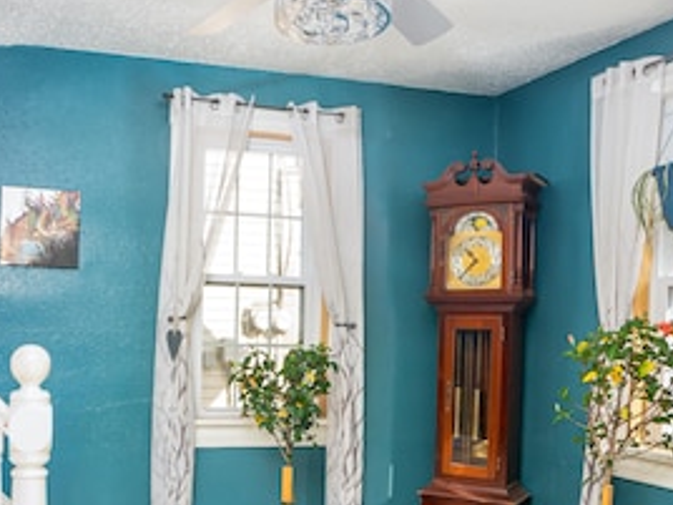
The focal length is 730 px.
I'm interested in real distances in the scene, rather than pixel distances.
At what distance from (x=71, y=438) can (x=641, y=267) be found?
9.60ft

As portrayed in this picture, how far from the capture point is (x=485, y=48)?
13.4 feet

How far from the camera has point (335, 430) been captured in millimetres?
4031

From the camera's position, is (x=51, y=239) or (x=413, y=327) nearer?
(x=51, y=239)

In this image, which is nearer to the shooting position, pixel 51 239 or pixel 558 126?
pixel 51 239

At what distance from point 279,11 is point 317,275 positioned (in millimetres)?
2199

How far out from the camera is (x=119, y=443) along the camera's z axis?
12.1 feet

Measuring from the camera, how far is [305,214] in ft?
13.9

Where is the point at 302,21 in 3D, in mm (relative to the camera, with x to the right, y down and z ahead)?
(-116, -636, 2169)

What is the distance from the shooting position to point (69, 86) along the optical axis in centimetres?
381

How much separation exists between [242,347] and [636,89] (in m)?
2.30

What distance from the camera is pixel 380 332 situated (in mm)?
4381

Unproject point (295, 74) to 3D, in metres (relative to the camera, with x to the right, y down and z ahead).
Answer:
(-0.27, -0.99, 4.33)

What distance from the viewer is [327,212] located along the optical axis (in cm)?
418

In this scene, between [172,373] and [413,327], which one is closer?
[172,373]

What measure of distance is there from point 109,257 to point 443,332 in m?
1.92

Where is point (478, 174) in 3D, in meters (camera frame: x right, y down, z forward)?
(0.72, -0.39, 4.20)

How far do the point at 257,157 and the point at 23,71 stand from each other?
136cm

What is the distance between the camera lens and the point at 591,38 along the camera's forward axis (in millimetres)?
4023

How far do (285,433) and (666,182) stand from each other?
1.93 meters

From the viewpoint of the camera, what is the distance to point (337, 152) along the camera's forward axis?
4308 mm
